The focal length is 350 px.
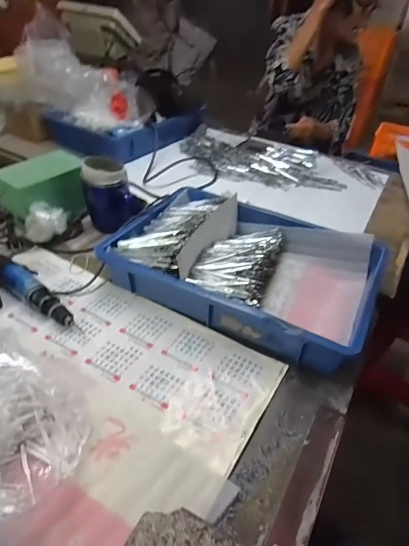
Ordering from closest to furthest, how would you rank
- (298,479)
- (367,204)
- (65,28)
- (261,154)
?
(298,479), (367,204), (261,154), (65,28)

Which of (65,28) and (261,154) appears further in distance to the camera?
(65,28)

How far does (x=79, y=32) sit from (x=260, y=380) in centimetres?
150.3

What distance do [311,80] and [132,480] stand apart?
1.373 m

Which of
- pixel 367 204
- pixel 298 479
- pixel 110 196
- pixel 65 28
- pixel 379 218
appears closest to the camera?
pixel 298 479

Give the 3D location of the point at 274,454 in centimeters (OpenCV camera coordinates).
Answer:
(8.4, 21.8, 38.9)

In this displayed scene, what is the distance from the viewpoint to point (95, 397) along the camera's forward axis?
44.3 centimetres

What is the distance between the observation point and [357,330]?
44.9 centimetres

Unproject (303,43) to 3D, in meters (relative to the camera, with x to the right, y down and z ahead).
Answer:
(0.299, -0.674, 1.110)

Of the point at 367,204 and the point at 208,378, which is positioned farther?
the point at 367,204

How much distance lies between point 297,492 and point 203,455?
0.371ft

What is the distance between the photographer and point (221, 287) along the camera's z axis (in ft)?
1.720

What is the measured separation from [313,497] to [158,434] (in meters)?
0.192

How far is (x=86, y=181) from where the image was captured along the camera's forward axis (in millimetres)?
692

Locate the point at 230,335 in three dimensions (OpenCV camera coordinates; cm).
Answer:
(4.1, 9.9, 53.3)

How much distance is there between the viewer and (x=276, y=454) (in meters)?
0.390

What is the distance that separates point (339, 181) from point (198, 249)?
62.7 centimetres

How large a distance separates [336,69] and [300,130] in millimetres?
287

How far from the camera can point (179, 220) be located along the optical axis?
2.153 ft

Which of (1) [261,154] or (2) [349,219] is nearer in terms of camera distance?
(2) [349,219]

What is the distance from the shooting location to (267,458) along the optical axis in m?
0.385

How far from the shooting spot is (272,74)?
1.141 metres

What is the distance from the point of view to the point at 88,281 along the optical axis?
0.625 metres
